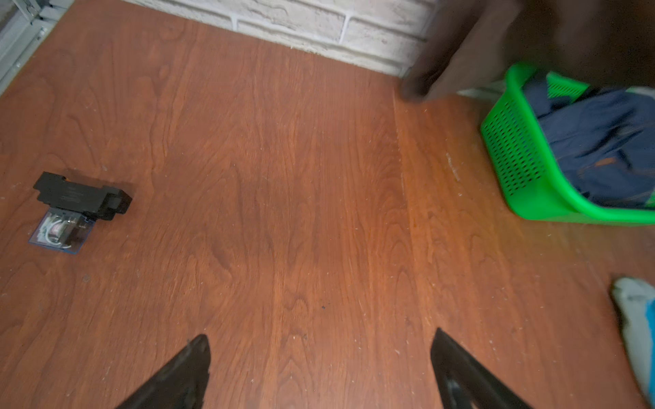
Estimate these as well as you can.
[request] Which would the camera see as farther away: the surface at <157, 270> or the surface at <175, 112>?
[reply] the surface at <175, 112>
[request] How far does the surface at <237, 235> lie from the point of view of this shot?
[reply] roughly 10.5 inches
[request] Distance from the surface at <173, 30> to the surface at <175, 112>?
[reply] roughly 6.1 inches
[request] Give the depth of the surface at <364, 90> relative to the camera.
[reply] roughly 16.3 inches
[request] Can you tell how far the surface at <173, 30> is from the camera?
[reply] roughly 14.2 inches
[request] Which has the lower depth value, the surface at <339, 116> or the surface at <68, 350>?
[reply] the surface at <68, 350>
